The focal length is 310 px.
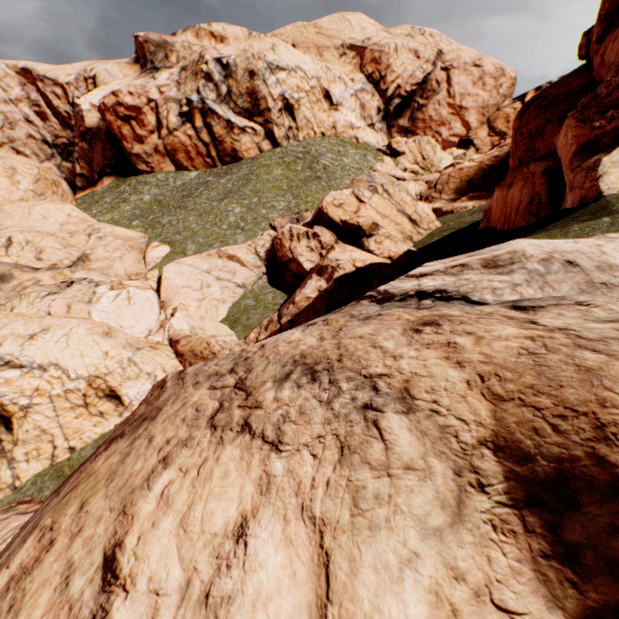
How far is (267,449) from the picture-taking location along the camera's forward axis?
158 centimetres

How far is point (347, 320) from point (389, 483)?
2.39 metres

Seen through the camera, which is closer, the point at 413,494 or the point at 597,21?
the point at 413,494

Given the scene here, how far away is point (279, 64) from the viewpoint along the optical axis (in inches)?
1751

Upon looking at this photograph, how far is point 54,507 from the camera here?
1763mm

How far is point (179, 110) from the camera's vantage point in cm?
4384

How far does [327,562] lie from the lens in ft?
3.56

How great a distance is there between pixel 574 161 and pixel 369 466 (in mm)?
10391

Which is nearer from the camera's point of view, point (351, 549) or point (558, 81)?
point (351, 549)

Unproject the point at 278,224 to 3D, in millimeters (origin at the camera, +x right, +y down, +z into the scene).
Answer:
(-3288, -8853, 32375)

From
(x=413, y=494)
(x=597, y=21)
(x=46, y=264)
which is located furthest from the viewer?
(x=46, y=264)

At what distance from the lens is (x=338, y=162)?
1714 inches

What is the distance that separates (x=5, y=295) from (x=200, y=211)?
1992cm

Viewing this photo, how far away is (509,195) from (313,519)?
16372mm

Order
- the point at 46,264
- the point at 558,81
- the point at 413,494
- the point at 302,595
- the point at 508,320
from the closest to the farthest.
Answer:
the point at 302,595
the point at 413,494
the point at 508,320
the point at 558,81
the point at 46,264

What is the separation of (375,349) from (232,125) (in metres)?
51.0

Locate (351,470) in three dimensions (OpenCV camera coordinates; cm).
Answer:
(18, 69, 132)

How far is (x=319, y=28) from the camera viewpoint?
5834cm

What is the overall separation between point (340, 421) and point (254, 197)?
127 ft

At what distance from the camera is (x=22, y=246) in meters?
27.0

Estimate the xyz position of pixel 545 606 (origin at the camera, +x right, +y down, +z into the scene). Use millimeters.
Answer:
(675, 849, 884)

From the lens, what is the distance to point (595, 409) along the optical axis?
1019mm

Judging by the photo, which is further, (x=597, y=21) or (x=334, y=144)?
(x=334, y=144)
